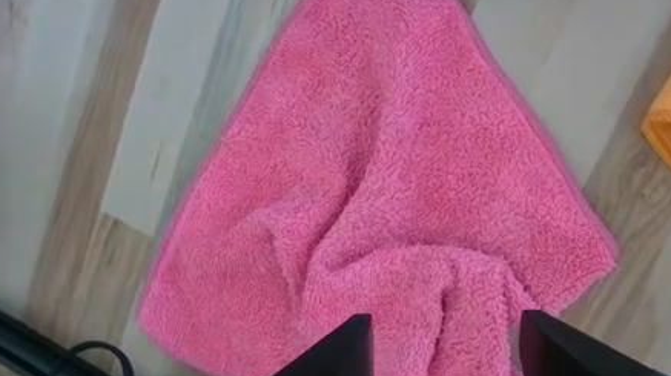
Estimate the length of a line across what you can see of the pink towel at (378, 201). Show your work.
True size ≈ 20.9 cm
Edges: (228, 125), (571, 299)
Size in the image = sqrt((571 - 228)^2 + (299 - 125)^2) = 385 px
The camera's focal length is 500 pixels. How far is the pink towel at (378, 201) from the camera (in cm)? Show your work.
Depth = focal length * true size / size in the image = 500 * 20.9 / 385 = 27.1 cm
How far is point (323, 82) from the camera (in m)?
0.269
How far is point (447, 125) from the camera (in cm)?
25.4
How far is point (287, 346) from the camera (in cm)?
29.2
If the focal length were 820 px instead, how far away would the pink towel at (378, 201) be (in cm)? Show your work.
Depth = focal length * true size / size in the image = 820 * 20.9 / 385 = 44.5 cm
